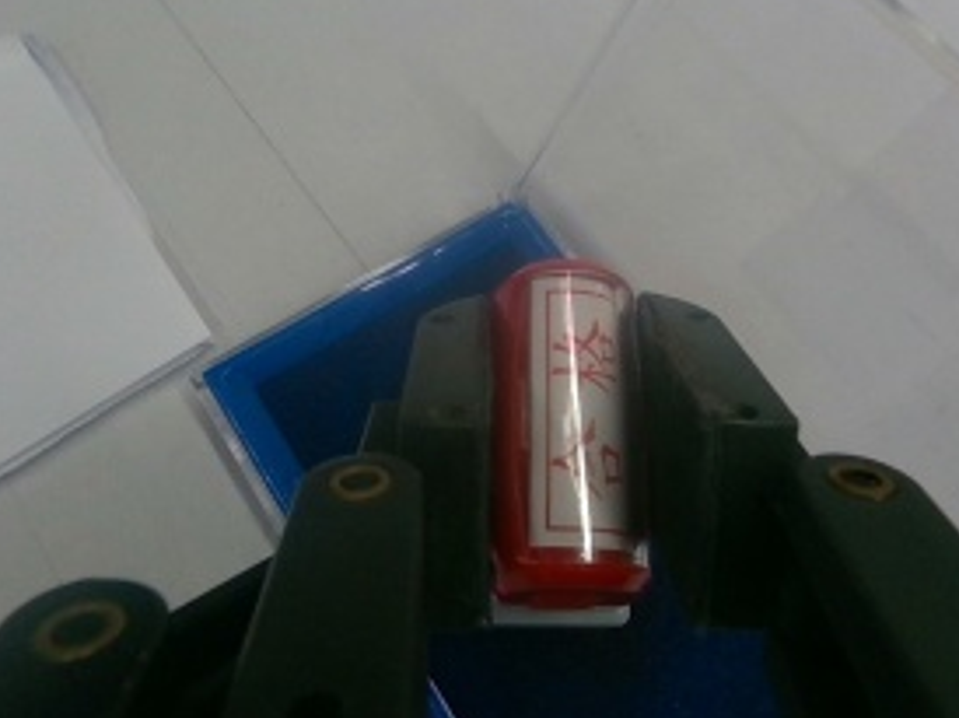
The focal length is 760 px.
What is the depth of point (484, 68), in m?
0.221
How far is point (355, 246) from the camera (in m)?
0.193
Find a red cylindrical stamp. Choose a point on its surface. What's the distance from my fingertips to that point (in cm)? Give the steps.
Where the fingertips would meet: pixel (555, 362), depth ≈ 11.2 cm
Red cylindrical stamp: pixel (565, 544), depth ≈ 8.6 cm
Forward = object depth − fingertip depth = 8.6 − 11.2 = -2.6 cm
Right of the fingertips ≈ -0.1 cm
Down from the fingertips ≈ 1.9 cm
Distance = √(forward² + right² + down²) = √((-2.6)² + (-0.1)² + 1.9²) = 3.2 cm
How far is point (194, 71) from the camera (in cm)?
21.2
